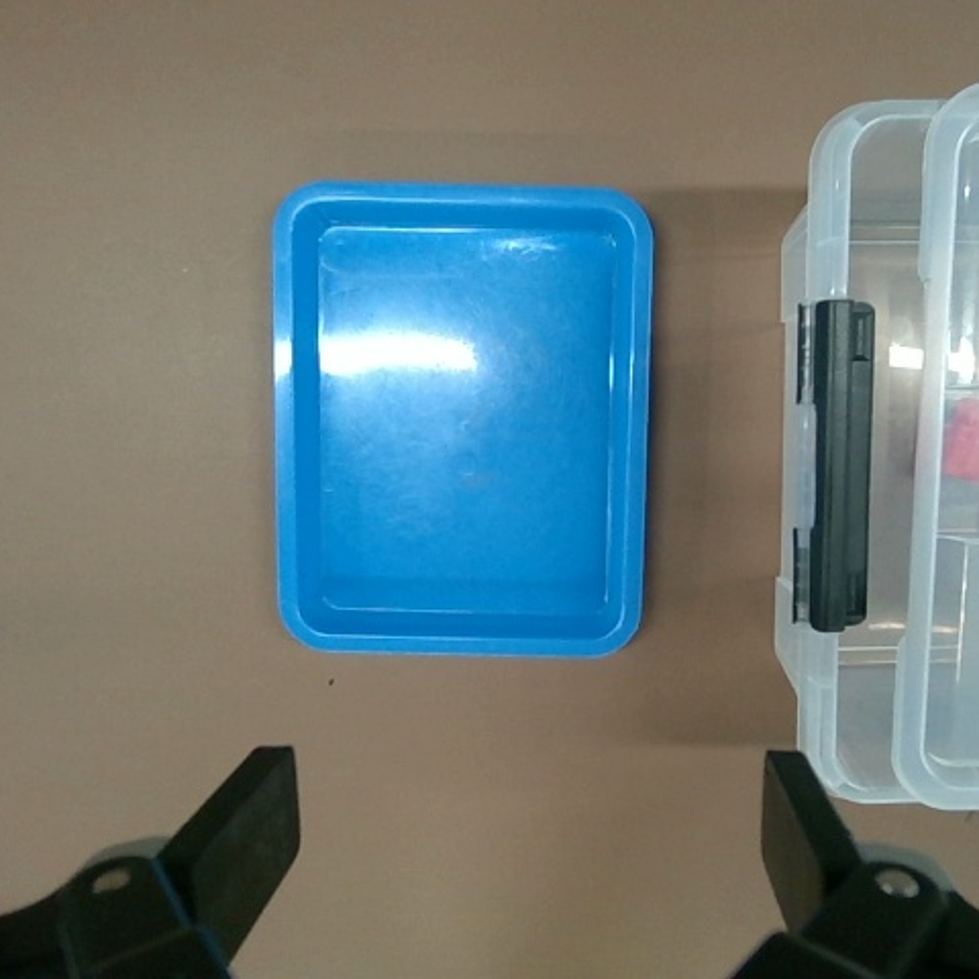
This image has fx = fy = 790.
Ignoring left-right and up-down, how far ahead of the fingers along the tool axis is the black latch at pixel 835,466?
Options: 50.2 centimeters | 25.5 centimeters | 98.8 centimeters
25.5 centimeters
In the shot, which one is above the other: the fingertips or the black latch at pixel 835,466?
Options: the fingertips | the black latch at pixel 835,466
the black latch at pixel 835,466
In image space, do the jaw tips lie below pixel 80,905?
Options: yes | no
no
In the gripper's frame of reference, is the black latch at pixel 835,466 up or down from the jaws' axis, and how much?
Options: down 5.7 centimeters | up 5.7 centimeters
up 5.7 centimeters
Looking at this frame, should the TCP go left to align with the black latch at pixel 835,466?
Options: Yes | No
No
